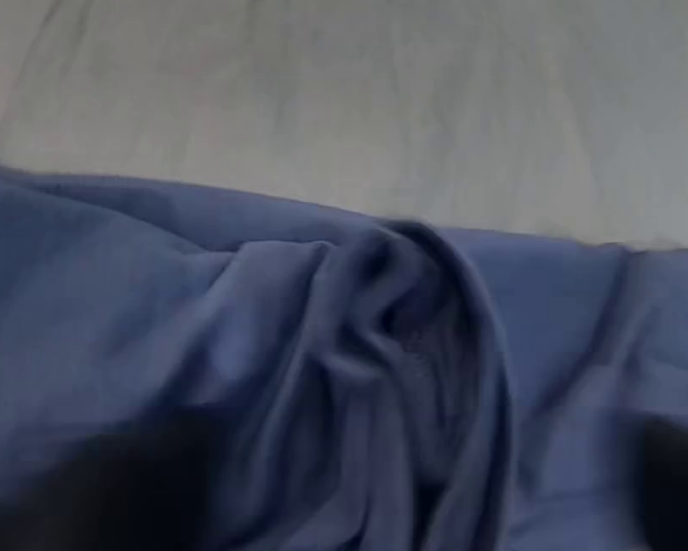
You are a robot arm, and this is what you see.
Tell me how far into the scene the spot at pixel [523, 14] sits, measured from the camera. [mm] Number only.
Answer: 251
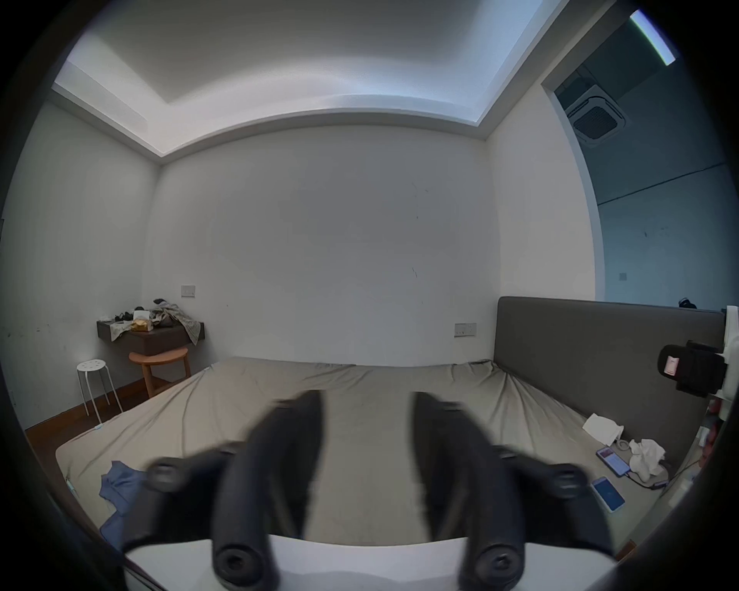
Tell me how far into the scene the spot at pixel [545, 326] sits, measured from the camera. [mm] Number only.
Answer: 914
